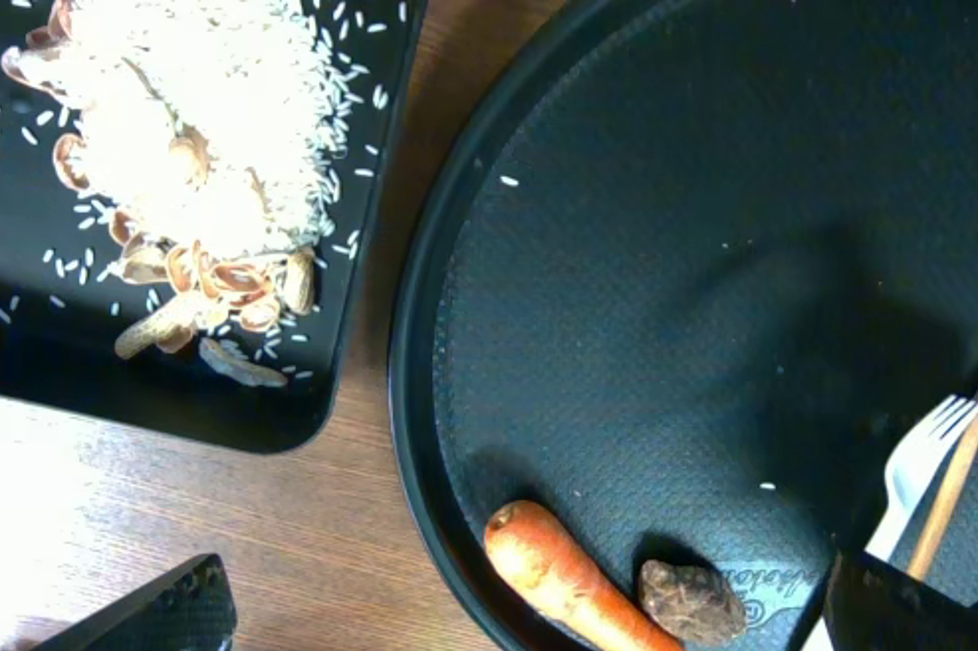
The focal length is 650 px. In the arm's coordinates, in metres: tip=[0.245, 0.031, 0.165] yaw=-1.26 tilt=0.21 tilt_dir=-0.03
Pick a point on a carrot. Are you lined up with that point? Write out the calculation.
Carrot: pixel (540, 558)
Where the gripper would land: (504, 332)
Offset right in the image ≈ 0.013 m
Offset up in the image ≈ -0.086 m
Image right, in the arm's axes = (cos(yaw), sin(yaw)) = (cos(-1.26), sin(-1.26)) = (0.306, -0.952)
Image up, in the arm's axes = (-sin(yaw), cos(yaw)) = (0.952, 0.306)
Move = offset right × image right + offset up × image up = 0.013 × (0.306, -0.952) + (-0.086) × (0.952, 0.306) = (-0.078, -0.039) m
Target = tip + move = (0.245, 0.031) + (-0.078, -0.039) = (0.167, -0.008) m
Length of the move = √((-0.078)² + (-0.039)²) = 0.087 m
Lined up (within 0.02 m)? 0.087 ≥ 0.02, so no
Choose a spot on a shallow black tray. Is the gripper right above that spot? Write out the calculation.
Shallow black tray: pixel (42, 360)
Where the gripper would land: (504, 332)
Offset right in the image ≈ -0.174 m
Offset up in the image ≈ -0.006 m
Image right, in the arm's axes = (cos(yaw), sin(yaw)) = (cos(-1.26), sin(-1.26)) = (0.306, -0.952)
Image up, in the arm's axes = (-sin(yaw), cos(yaw)) = (0.952, 0.306)
Move = offset right × image right + offset up × image up = -0.174 × (0.306, -0.952) + (-0.006) × (0.952, 0.306) = (-0.059, 0.164) m
Target = tip + move = (0.245, 0.031) + (-0.059, 0.164) = (0.186, 0.195) m
Length of the move = √((-0.059)² + 0.164²) = 0.174 m
Lined up (within 0.02 m)? 0.174 ≥ 0.02, so no
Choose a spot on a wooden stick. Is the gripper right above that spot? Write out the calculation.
Wooden stick: pixel (967, 447)
Where the gripper would land: (504, 332)
Offset right in the image ≈ 0.211 m
Offset up in the image ≈ -0.056 m
Image right, in the arm's axes = (cos(yaw), sin(yaw)) = (cos(-1.26), sin(-1.26)) = (0.306, -0.952)
Image up, in the arm's axes = (-sin(yaw), cos(yaw)) = (0.952, 0.306)
Move = offset right × image right + offset up × image up = 0.211 × (0.306, -0.952) + (-0.056) × (0.952, 0.306) = (0.011, -0.218) m
Target = tip + move = (0.245, 0.031) + (0.011, -0.218) = (0.256, -0.187) m
Length of the move = √(0.011² + (-0.218)²) = 0.218 m
Lined up (within 0.02 m)? 0.218 ≥ 0.02, so no
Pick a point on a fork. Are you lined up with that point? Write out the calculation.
Fork: pixel (923, 447)
Where the gripper would land: (504, 332)
Offset right in the image ≈ 0.188 m
Offset up in the image ≈ -0.054 m
Image right, in the arm's axes = (cos(yaw), sin(yaw)) = (cos(-1.26), sin(-1.26)) = (0.306, -0.952)
Image up, in the arm's axes = (-sin(yaw), cos(yaw)) = (0.952, 0.306)
Move = offset right × image right + offset up × image up = 0.188 × (0.306, -0.952) + (-0.054) × (0.952, 0.306) = (0.006, -0.196) m
Target = tip + move = (0.245, 0.031) + (0.006, -0.196) = (0.251, -0.165) m
Length of the move = √(0.006² + (-0.196)²) = 0.196 m
Lined up (within 0.02 m)? 0.196 ≥ 0.02, so no
